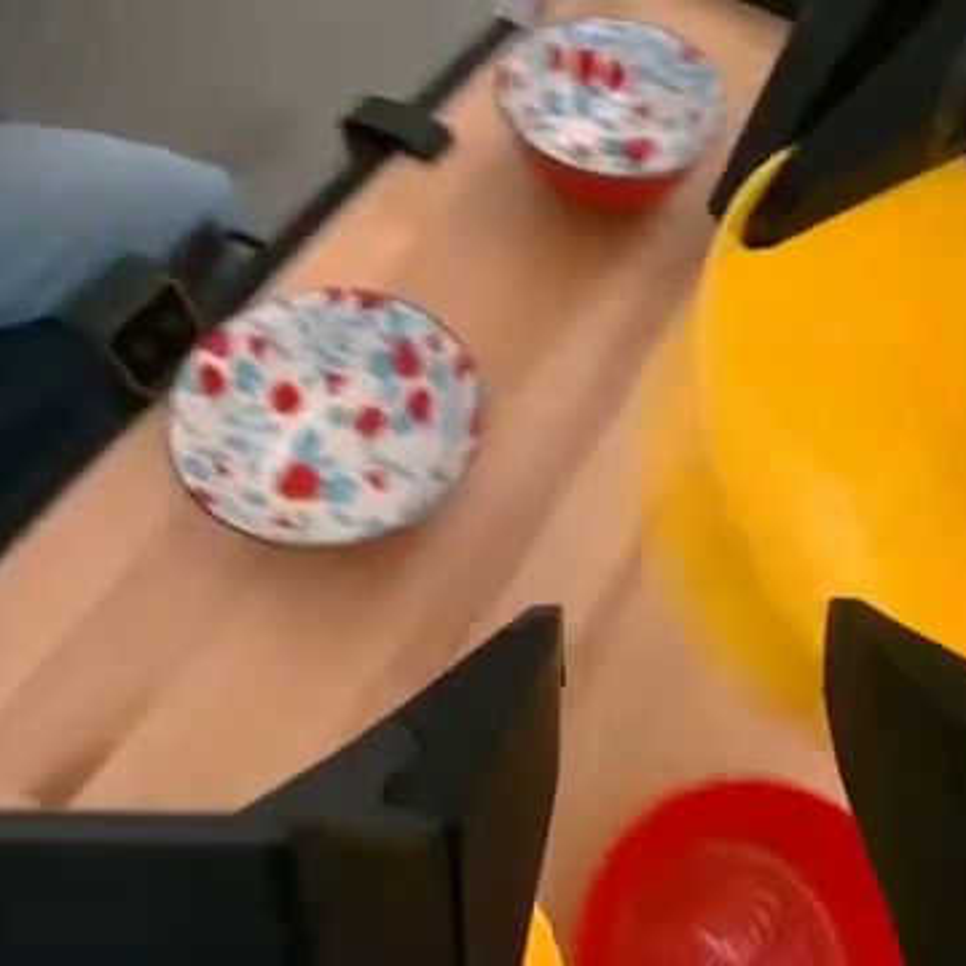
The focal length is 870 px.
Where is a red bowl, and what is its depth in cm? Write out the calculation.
Position in the image: (607, 84)
Edge pixels: (505, 114), (720, 114)
Apparent size = 720 - 505 = 215 px
Real size ≈ 11.3 cm
Depth = focal length * real size / apparent size = 870 * 11.3 / 215 = 45.7 cm
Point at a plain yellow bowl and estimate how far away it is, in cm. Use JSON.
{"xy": [940, 465], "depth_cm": 21.2}
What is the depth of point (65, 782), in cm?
31.6
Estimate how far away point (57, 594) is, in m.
0.349
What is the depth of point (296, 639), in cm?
34.9
